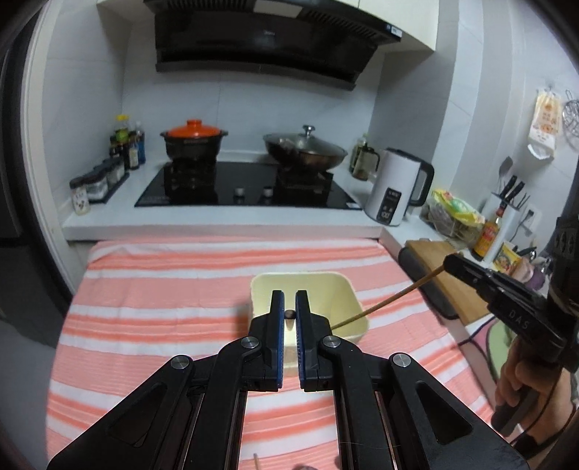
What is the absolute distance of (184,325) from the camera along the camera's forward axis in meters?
0.364

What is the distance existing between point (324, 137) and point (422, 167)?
595 millimetres

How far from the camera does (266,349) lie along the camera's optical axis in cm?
7.5

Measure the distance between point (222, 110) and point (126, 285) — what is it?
0.844 m

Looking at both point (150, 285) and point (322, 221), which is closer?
point (150, 285)

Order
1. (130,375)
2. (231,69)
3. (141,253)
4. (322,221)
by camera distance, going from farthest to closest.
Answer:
(231,69), (322,221), (141,253), (130,375)

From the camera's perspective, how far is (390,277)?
570 mm

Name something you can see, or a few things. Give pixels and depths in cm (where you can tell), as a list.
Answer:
- striped cloth (161,290): 41.4 cm
- cream bin (348,290): 35.7 cm
- chopstick (289,313)

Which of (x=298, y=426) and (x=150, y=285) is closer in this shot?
(x=298, y=426)

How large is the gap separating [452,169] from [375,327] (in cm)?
78.1

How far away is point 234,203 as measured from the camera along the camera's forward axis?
659mm

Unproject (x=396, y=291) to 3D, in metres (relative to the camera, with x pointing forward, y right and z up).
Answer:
(0.527, 0.277, -0.146)

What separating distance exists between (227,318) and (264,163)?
796 millimetres

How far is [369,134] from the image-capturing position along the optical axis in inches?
43.17

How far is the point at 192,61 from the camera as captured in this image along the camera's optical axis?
65.7 centimetres

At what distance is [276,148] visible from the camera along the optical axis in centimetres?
73.1

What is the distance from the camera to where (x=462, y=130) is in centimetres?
65.6

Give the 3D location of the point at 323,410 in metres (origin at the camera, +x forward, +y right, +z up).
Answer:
(0.279, 0.055, -0.279)
